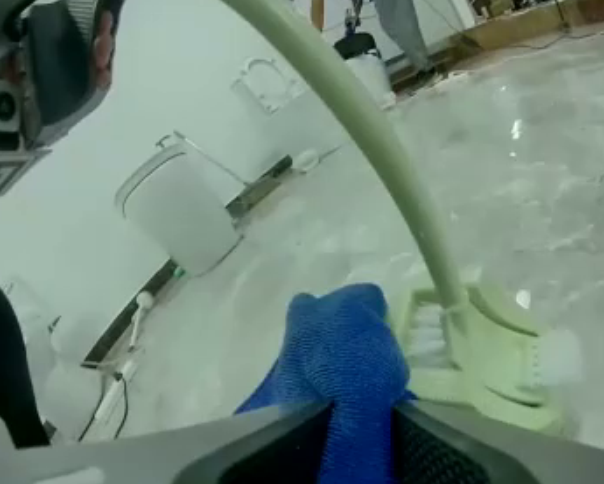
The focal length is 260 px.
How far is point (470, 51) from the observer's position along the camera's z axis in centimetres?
204.4

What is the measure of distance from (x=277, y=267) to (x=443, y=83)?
5.253 feet

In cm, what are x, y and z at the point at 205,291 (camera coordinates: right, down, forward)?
(-33.7, 16.7, 91.3)

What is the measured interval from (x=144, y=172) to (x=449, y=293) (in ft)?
3.428

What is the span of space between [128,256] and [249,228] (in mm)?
914

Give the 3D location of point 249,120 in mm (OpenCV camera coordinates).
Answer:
(-433, -952, 2056)

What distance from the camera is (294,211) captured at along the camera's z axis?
0.992m

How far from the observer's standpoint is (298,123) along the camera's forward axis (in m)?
1.526

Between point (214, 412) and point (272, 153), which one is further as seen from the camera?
point (272, 153)

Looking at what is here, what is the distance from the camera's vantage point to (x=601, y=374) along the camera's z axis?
4.06 inches

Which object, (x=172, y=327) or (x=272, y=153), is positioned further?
(x=272, y=153)

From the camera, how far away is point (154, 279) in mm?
1611

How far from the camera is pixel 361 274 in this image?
418 mm

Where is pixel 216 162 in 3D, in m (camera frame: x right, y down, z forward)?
(-0.618, -0.565, 1.896)

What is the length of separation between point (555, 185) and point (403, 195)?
0.375m

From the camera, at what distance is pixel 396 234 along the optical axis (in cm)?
44.3

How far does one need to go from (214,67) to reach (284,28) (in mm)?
2324

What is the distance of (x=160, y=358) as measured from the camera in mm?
728

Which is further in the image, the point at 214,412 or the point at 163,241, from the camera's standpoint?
the point at 163,241

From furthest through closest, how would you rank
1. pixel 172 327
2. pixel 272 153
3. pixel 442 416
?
pixel 272 153
pixel 172 327
pixel 442 416

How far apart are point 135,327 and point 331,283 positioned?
1.178m

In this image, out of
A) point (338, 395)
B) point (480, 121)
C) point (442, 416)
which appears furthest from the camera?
point (480, 121)

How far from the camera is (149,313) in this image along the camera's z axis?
1.332 metres
